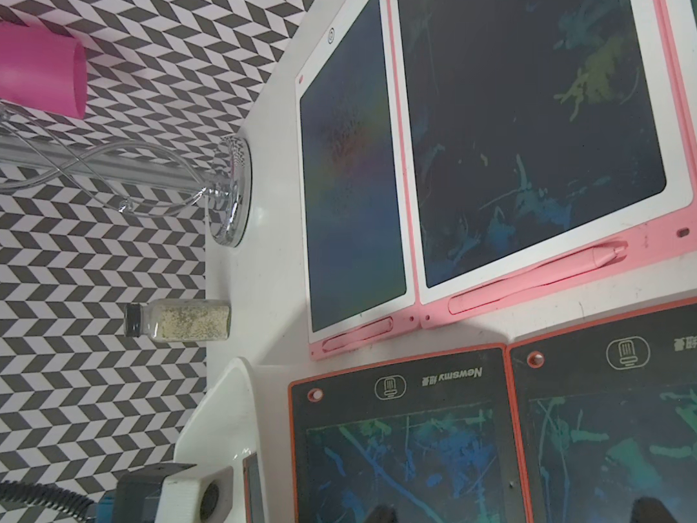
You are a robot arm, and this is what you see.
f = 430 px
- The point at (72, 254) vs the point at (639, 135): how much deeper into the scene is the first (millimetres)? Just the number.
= 673
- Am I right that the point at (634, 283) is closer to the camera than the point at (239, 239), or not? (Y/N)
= Y
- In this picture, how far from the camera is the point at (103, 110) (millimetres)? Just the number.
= 702
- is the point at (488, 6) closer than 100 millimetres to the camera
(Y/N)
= N
